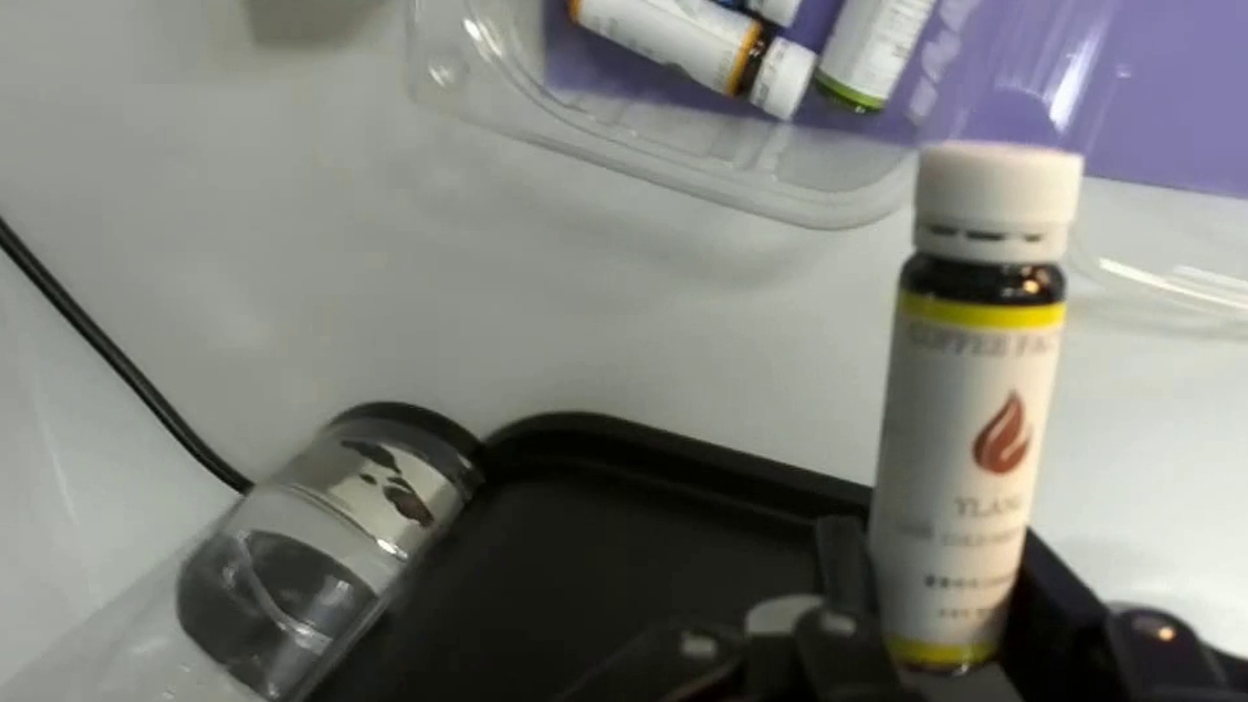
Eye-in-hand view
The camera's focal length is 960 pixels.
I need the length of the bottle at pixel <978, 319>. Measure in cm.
Around 7.9cm, longest side.
